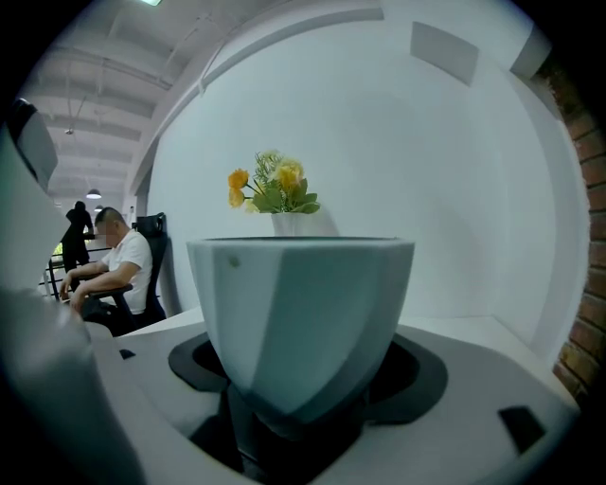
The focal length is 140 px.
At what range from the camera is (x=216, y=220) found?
507 mm

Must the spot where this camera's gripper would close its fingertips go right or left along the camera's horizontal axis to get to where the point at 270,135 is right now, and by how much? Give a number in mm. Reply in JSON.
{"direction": "left", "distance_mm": 100}

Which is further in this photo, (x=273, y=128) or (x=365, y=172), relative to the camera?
(x=273, y=128)

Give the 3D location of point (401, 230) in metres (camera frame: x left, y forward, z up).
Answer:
(-0.216, 0.279, 0.031)

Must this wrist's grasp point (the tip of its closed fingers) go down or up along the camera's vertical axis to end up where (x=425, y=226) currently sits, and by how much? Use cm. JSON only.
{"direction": "up", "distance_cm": 9.2}

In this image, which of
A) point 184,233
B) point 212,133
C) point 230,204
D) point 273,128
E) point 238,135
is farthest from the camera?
point 184,233

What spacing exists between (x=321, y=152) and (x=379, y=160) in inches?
5.78

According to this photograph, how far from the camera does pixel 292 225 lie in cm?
26.7

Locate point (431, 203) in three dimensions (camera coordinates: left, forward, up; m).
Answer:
(-0.283, 0.246, 0.092)

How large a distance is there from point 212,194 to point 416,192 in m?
0.683

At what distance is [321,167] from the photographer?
339mm

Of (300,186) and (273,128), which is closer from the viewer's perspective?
(300,186)

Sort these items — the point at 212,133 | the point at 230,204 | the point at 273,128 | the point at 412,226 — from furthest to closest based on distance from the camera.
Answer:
the point at 212,133
the point at 273,128
the point at 412,226
the point at 230,204

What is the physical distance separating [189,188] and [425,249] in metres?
0.975

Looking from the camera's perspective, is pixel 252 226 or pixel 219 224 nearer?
pixel 252 226

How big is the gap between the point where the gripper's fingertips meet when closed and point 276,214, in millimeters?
193

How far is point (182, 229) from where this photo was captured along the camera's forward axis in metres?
0.643

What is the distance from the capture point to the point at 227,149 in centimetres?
47.7

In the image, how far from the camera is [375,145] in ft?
0.924

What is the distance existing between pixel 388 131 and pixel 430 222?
0.239 metres

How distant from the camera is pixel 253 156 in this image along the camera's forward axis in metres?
0.424

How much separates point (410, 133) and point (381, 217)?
230 millimetres

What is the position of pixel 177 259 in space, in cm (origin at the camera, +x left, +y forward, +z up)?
(76.0, 70.0, -8.7)

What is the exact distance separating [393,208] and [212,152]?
739 millimetres

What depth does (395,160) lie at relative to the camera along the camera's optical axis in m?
0.268

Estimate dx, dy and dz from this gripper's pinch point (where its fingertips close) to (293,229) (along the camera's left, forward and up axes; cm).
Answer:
(1.2, 16.5, 8.2)

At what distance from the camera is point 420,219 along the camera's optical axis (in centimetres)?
26.0
